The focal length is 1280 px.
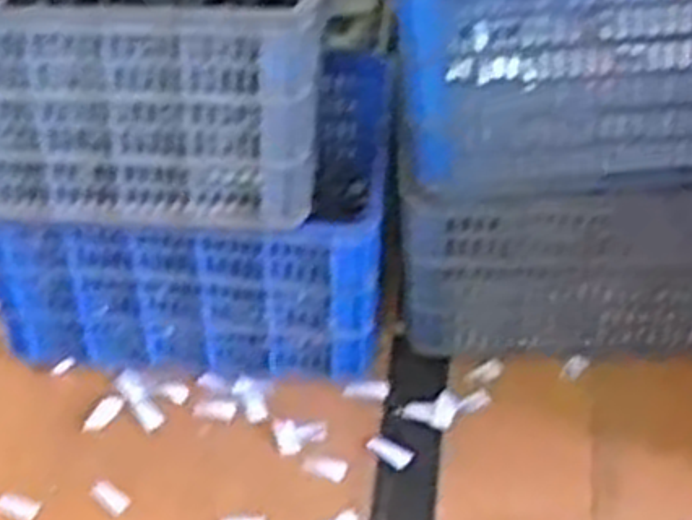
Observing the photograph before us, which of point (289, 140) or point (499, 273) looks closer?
point (289, 140)

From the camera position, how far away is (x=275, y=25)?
118.1 cm

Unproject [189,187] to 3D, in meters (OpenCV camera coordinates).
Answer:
(-0.159, -0.073, 1.293)

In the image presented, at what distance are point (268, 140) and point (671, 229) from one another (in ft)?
1.457

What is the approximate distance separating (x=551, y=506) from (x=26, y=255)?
24.85 inches

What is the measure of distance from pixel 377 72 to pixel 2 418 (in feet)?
1.971

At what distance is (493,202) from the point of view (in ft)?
4.527

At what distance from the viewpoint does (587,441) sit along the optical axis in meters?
1.440

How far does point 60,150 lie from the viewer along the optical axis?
49.77 inches

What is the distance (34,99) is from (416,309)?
501 millimetres

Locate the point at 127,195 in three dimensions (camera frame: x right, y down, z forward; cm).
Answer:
(-22.5, -6.6, 130.6)

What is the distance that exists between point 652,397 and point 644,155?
11.93 inches

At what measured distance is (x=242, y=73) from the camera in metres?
1.210

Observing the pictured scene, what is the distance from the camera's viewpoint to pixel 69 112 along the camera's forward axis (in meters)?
1.238

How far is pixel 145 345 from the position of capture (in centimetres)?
147.0

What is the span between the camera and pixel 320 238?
4.394 feet

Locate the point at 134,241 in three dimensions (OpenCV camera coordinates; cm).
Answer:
(-23.0, -2.0, 137.6)

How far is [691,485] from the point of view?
1.381 m

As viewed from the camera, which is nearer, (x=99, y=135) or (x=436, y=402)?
(x=99, y=135)

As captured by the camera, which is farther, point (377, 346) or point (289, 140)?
point (377, 346)

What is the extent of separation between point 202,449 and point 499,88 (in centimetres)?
51.6
